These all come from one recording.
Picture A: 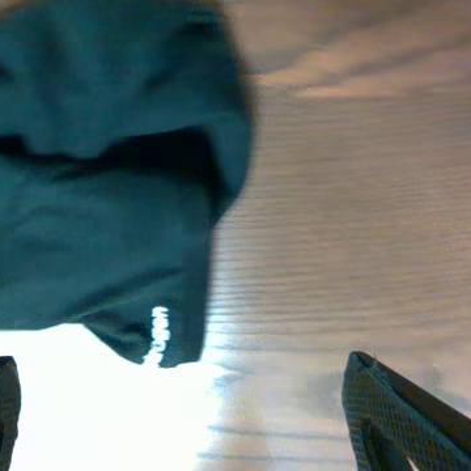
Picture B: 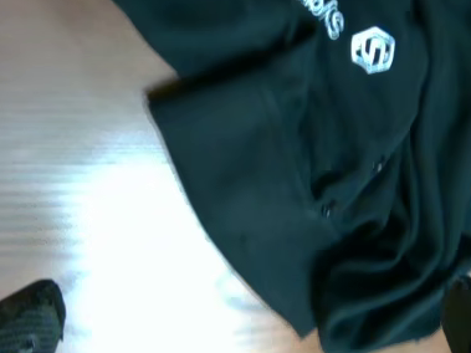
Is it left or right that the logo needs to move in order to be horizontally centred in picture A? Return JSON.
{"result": "right"}
